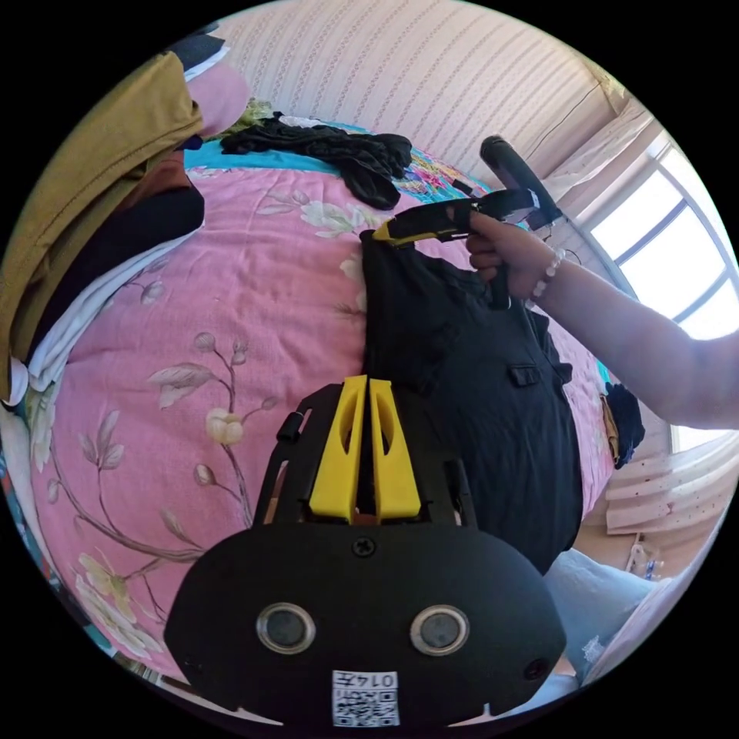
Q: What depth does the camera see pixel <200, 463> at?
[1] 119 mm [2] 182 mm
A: [1]
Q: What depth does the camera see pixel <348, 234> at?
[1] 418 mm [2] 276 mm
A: [2]
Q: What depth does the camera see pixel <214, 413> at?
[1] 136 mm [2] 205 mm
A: [1]
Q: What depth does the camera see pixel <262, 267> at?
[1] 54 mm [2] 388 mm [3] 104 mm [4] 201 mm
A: [4]
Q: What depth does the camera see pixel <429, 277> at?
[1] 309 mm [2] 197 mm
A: [1]
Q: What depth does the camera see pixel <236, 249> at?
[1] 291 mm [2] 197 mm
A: [2]
